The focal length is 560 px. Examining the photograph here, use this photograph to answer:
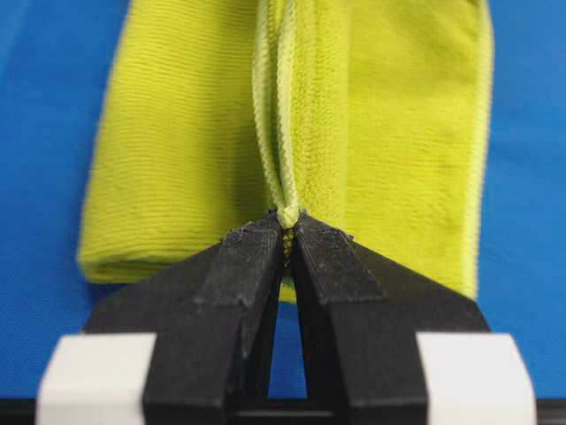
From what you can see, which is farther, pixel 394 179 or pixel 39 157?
pixel 39 157

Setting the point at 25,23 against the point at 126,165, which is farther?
the point at 25,23

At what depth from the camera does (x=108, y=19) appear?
235 millimetres

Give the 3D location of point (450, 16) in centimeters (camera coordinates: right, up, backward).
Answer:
(6.5, 7.0, -20.5)

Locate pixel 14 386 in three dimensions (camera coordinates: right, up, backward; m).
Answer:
(-0.085, -0.058, -0.183)

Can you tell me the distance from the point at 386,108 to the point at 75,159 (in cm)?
11.6

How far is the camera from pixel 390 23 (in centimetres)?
20.9

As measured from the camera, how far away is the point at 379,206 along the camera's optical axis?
7.08 inches

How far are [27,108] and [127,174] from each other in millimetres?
66

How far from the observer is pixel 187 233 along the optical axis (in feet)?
0.583

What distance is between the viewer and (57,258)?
0.198m

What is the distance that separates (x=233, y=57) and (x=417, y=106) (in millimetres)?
69

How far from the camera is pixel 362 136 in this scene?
0.191 m

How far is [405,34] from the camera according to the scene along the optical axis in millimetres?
207

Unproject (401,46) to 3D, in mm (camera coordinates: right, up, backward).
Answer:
(47, 59, -205)

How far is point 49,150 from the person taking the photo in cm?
21.4

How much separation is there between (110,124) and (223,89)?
0.134ft

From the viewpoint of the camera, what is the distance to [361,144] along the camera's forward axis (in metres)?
0.189

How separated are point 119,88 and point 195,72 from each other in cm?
2.7

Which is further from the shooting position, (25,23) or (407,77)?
(25,23)
